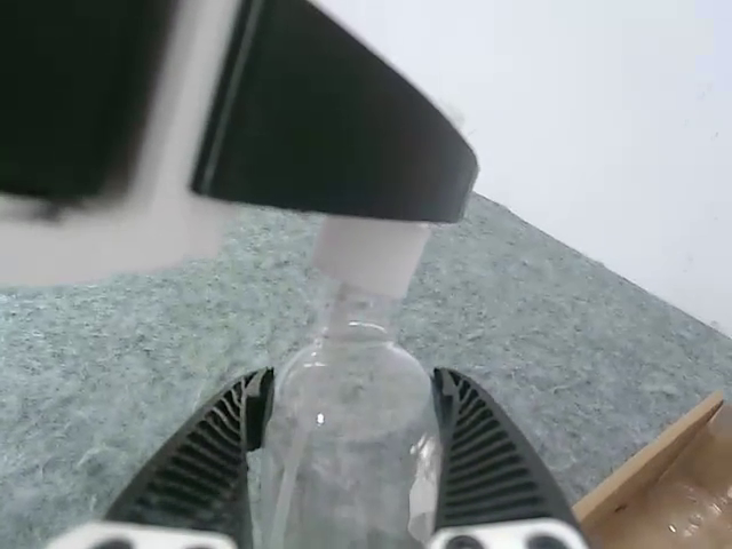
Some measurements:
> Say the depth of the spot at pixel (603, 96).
roughly 49.8 cm
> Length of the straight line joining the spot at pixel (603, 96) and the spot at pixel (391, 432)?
roughly 47.9 cm
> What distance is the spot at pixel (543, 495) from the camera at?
roughly 8.3 cm
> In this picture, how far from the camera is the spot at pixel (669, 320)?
roughly 46.4 cm
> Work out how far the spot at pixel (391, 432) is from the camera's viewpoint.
roughly 12.5 cm
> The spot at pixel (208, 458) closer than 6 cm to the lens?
no
